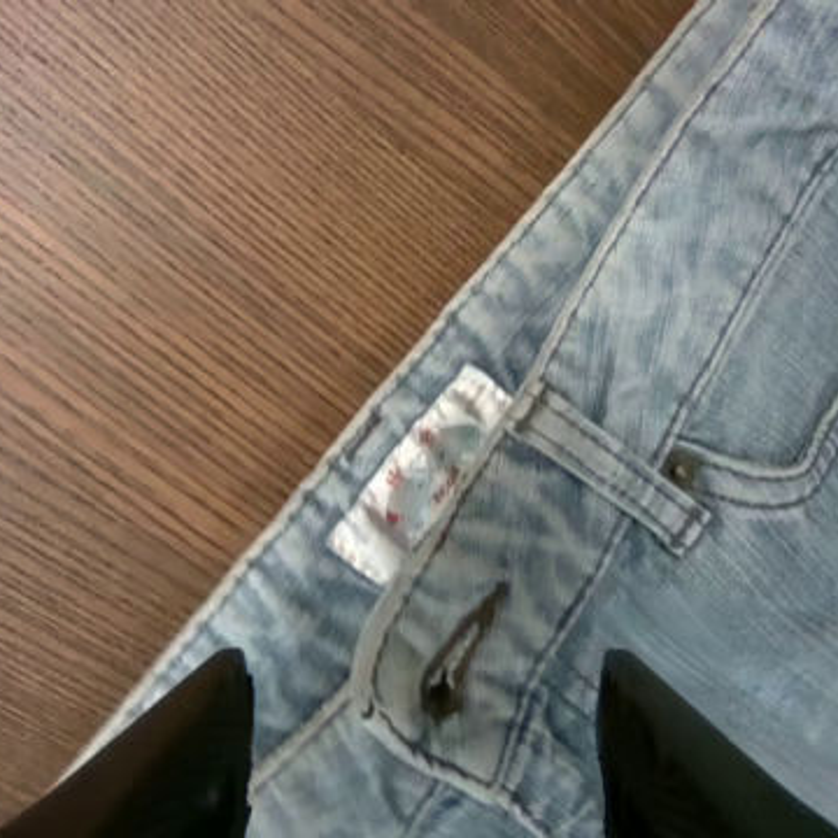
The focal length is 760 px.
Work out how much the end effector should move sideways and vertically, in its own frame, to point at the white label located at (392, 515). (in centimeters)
Move 0.9 cm to the left and 2.4 cm down.
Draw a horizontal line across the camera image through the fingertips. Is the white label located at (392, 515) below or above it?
In the camera image, the white label located at (392, 515) is above the fingertips.
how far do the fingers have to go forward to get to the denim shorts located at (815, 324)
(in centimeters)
Around 11.9 cm to go.
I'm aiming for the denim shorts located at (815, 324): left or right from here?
Right, that's it.
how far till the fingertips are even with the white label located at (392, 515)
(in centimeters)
7.6 cm or so.
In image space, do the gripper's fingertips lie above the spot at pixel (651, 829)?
Yes.
